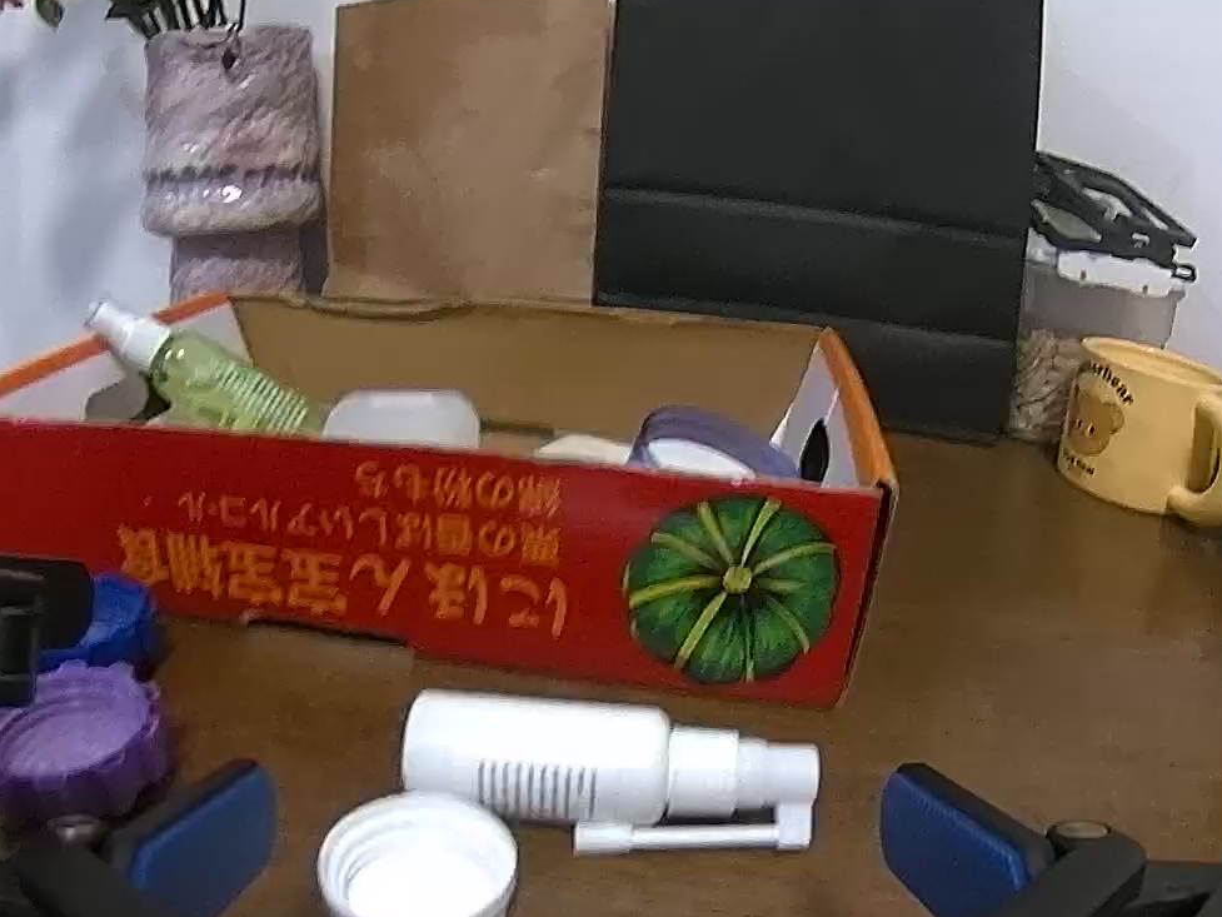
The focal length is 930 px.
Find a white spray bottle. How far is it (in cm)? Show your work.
Location: (598, 762)
Edge pixels: (401, 762), (817, 795)
Size in the image = √((817 - 401)² + (795 - 762)²) = 417 px
Real size ≈ 9.9 cm
Distance = focal length × real size / size in the image = 930 × 9.9 / 417 = 22.1 cm
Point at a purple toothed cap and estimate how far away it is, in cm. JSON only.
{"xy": [68, 749], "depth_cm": 19.9}
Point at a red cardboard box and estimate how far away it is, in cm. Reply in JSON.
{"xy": [405, 561], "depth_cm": 27.2}
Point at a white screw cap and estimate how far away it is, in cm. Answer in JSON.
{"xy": [418, 882], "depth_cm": 18.0}
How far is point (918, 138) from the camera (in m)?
0.473
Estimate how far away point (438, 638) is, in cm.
28.3
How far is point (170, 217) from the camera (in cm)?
57.2
